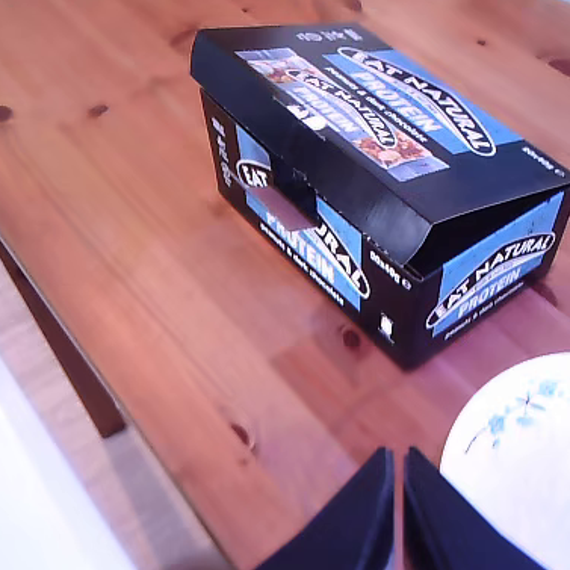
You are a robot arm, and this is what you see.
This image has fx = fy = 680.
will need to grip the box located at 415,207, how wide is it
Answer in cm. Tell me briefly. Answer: The box located at 415,207: about 16 cm.
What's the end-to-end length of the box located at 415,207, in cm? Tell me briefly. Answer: 26 cm, roughly.
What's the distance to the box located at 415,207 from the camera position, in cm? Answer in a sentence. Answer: I'd estimate 36 cm.
